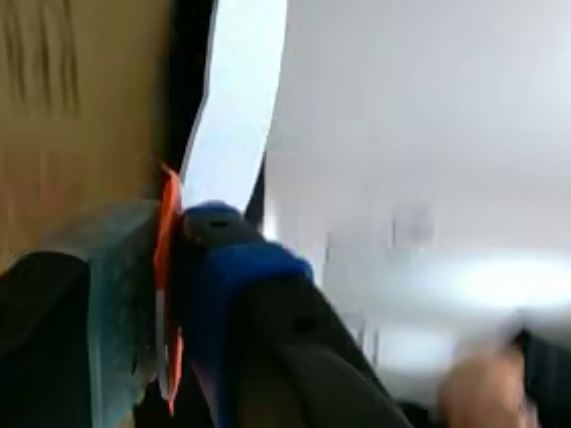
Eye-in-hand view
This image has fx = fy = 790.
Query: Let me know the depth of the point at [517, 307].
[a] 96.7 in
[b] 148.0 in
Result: [a] 96.7 in
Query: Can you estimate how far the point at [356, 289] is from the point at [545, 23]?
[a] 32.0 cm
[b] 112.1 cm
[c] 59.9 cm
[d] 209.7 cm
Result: [b] 112.1 cm
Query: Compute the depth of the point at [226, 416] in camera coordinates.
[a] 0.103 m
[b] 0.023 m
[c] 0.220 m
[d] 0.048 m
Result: [a] 0.103 m
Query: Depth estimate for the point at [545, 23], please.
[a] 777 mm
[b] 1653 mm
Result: [b] 1653 mm
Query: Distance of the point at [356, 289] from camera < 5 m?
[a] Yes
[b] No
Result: [a] Yes
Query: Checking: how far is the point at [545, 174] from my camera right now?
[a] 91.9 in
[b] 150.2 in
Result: [a] 91.9 in
